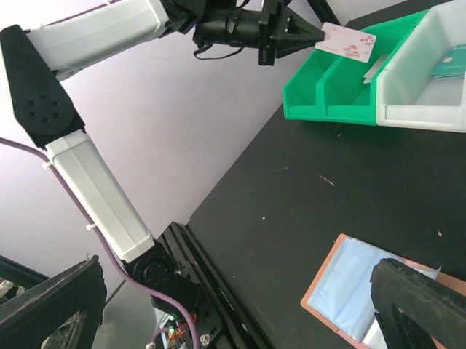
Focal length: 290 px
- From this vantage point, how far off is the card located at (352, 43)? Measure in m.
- 0.443 m.
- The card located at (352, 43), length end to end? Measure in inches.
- 3.0 in.
